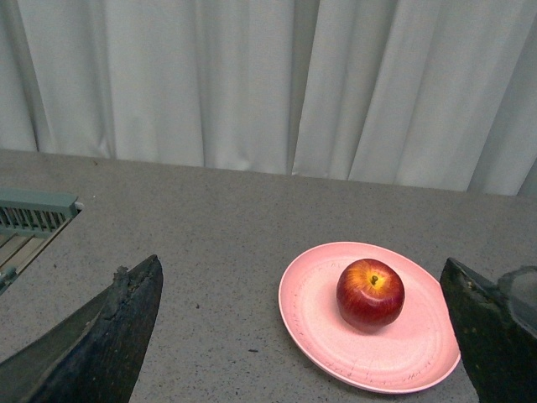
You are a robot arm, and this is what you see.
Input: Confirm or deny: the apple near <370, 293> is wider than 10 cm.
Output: no
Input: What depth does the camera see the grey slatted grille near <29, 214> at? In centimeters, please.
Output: 63.1 cm
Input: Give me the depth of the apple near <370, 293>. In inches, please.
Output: 15.0 in
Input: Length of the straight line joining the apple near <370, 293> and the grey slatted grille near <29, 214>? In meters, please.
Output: 0.628 m
